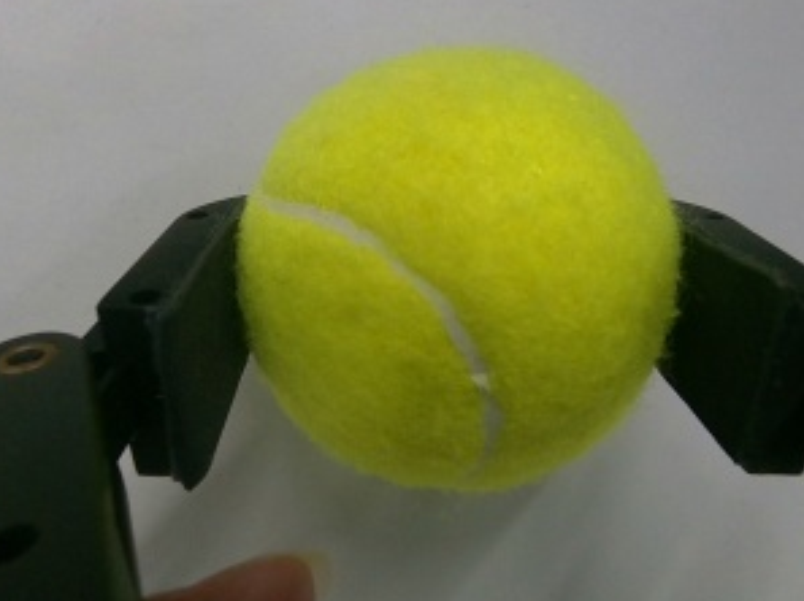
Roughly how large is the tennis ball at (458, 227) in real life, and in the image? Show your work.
True size ≈ 6.6 cm
Endpoints: (458, 50), (458, 488)
Size in pixels = 488 - 50 = 438 px
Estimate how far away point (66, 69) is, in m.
0.14
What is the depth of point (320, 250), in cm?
8.0
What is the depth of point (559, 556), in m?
0.12
